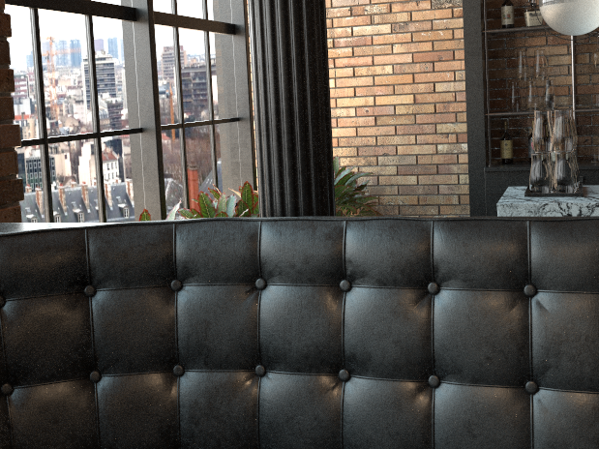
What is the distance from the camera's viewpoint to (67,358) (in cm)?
174

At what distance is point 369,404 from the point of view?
1675 millimetres

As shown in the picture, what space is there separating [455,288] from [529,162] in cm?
461

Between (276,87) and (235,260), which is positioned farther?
(276,87)

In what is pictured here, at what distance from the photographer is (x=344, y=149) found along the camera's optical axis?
6.26 m

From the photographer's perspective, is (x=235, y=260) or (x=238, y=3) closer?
(x=235, y=260)

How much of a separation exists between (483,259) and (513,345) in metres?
0.16

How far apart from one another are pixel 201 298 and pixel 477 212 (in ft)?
14.8

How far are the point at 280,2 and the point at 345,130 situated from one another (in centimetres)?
416

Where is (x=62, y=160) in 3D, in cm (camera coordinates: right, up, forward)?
(-95, 26, 338)

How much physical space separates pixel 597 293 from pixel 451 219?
0.29 metres

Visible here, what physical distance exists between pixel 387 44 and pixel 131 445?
4.72 metres

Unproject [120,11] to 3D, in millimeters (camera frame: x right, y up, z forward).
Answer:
(-803, 955, 3770)

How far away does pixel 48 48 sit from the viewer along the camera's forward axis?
3283mm

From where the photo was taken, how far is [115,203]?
12.4 ft

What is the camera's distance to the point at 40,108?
323cm

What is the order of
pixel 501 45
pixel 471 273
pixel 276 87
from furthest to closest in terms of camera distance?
1. pixel 501 45
2. pixel 276 87
3. pixel 471 273

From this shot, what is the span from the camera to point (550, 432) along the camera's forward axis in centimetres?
157

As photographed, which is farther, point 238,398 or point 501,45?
point 501,45

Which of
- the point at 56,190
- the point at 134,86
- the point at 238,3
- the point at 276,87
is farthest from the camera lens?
the point at 238,3

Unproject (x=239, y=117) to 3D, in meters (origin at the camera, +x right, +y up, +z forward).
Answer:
(-0.36, 0.64, 5.14)

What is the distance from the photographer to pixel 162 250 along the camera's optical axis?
1784mm

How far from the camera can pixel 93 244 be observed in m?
1.78
